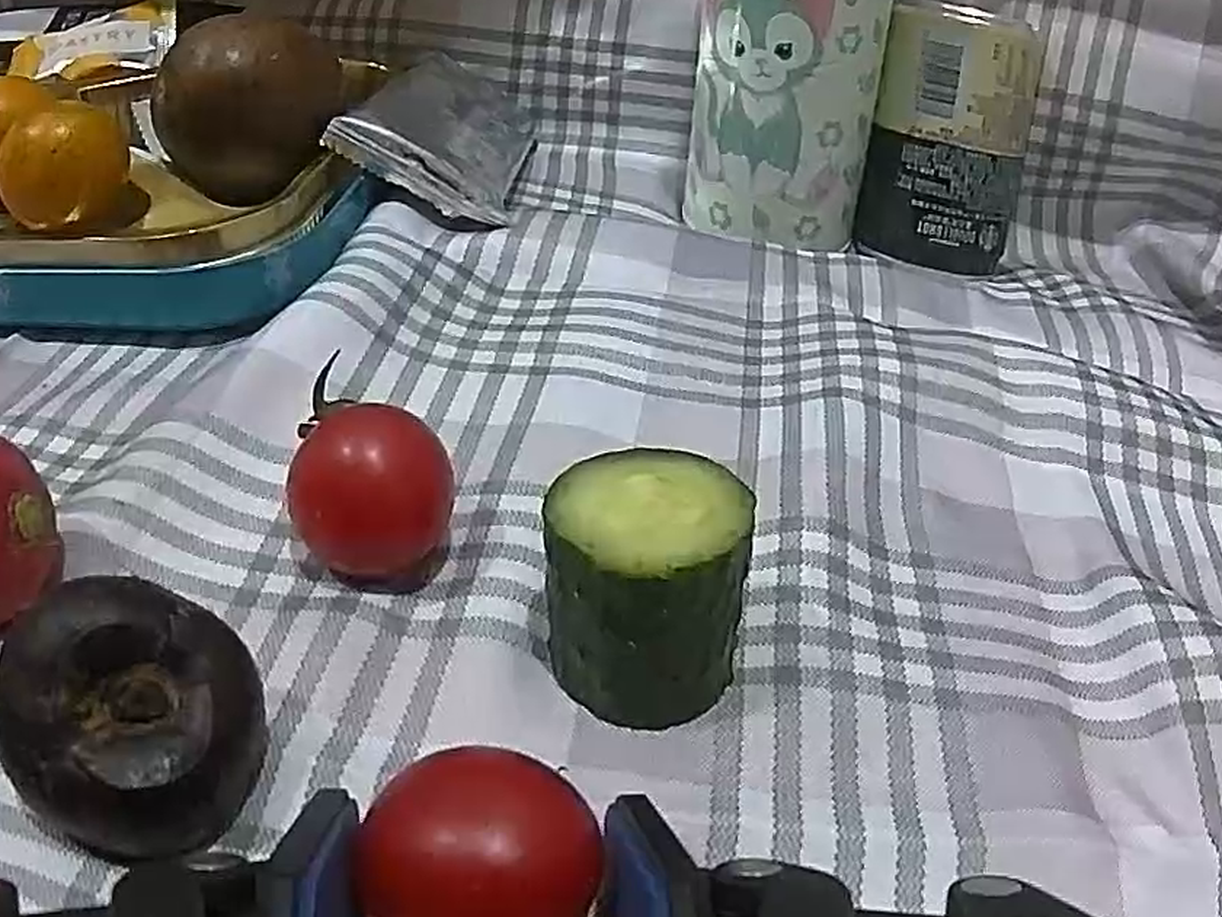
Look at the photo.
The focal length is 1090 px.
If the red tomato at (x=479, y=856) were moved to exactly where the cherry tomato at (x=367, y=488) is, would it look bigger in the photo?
no
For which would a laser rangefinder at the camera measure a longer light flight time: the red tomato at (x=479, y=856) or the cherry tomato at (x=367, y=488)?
the cherry tomato
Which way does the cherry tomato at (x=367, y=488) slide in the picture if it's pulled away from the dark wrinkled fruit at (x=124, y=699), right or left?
right
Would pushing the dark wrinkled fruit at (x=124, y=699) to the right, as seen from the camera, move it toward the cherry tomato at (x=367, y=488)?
yes
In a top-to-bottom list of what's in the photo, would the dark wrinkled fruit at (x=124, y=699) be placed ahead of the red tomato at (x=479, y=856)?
yes
